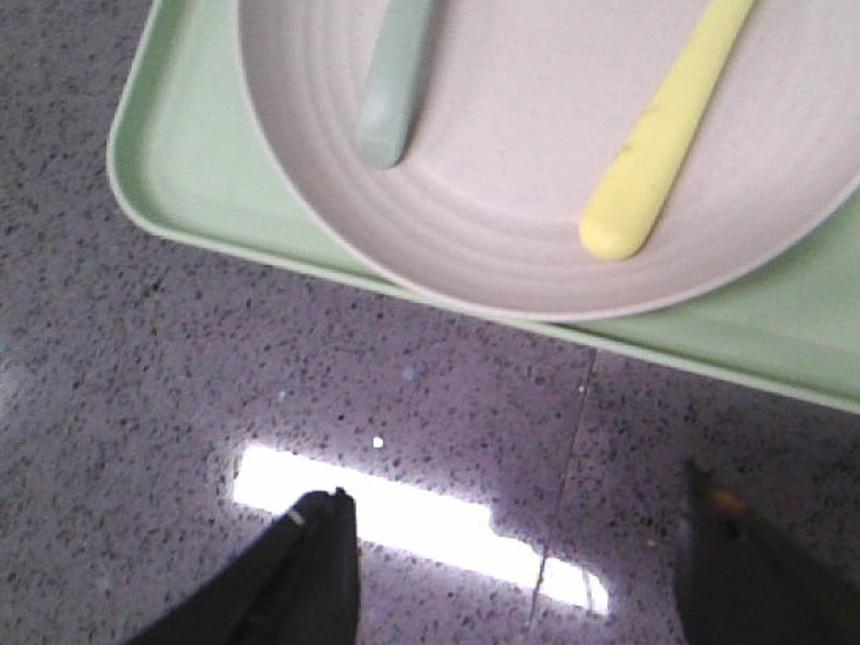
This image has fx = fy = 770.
* **end effector lateral offset to the slim pale-yellow plastic fork (inches):** right by 1.5
* **fingertip plane to the slim pale-yellow plastic fork (inches):** 6.1
